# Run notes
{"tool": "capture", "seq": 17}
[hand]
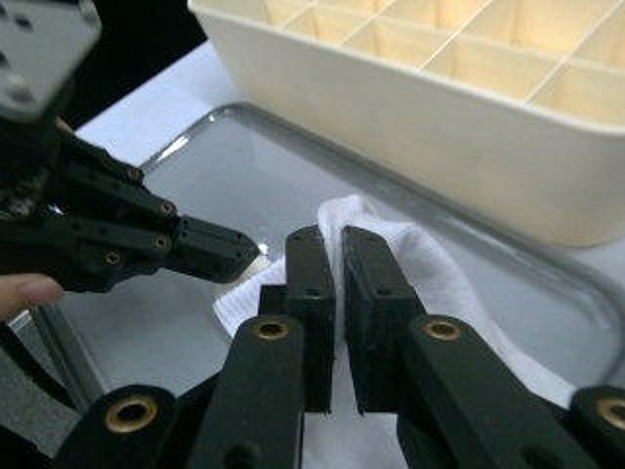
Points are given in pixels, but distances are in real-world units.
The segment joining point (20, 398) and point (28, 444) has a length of 80.2 centimeters.
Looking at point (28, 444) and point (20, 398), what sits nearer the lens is point (28, 444).
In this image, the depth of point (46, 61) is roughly 12.8 centimeters.
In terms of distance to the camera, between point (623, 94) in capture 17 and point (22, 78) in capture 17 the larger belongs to point (623, 94) in capture 17.
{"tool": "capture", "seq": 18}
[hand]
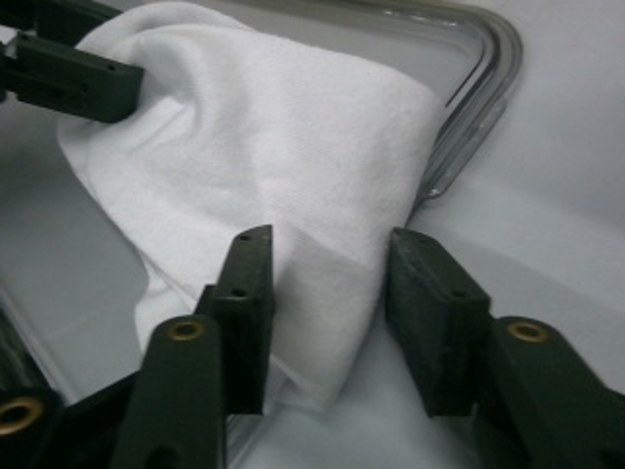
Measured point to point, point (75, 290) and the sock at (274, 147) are 9.7 centimeters apart.
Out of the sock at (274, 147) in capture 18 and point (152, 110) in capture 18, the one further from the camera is point (152, 110) in capture 18.
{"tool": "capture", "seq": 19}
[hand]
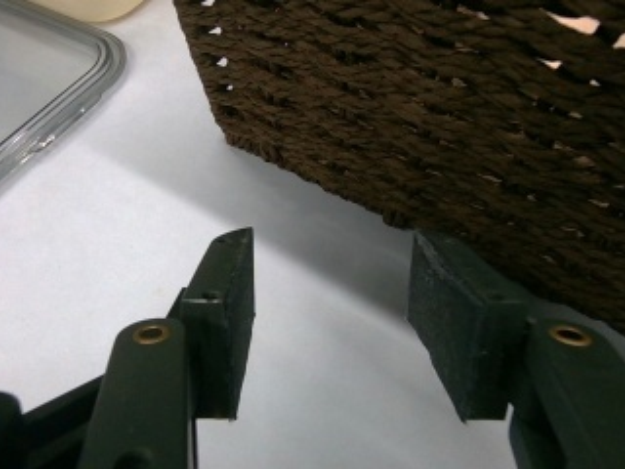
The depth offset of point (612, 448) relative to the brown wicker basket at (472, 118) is -6.1 centimeters.
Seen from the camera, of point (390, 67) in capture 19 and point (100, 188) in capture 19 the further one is point (100, 188) in capture 19.
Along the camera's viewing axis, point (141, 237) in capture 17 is 17.6 centimeters out.
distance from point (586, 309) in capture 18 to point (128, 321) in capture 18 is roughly 13.1 centimeters
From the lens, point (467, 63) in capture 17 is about 23.1 centimeters away.
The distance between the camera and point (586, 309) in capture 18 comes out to 10.1 centimeters.
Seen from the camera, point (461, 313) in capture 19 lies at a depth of 7.7 centimeters.
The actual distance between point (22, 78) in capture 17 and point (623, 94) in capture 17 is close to 22.9 centimeters.
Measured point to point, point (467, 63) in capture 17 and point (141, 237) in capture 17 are 19.0 centimeters apart.
